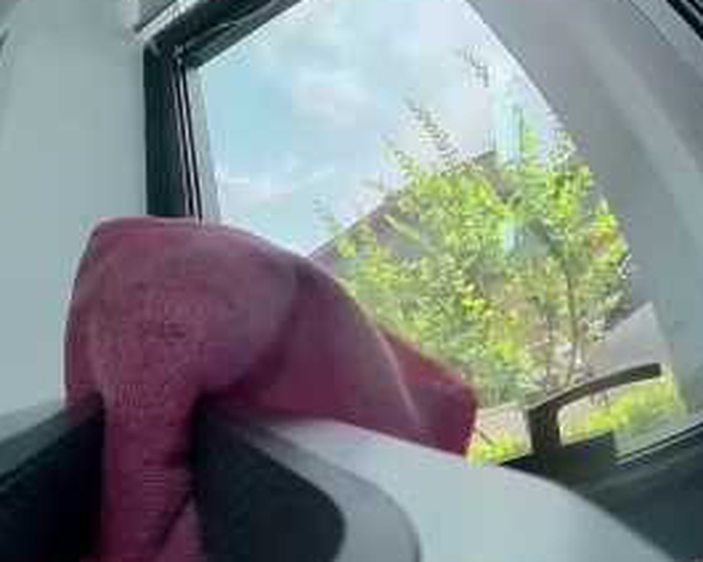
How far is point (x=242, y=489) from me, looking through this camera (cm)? Estimated at 8.9 cm.
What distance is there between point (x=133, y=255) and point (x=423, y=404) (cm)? The distance is about 10.3 cm.
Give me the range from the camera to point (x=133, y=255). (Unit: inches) Looks like 4.0 in.
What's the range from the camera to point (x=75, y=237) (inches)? Looks like 13.8 in.
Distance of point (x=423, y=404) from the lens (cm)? That's 14.1 cm.
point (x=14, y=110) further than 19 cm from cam Yes
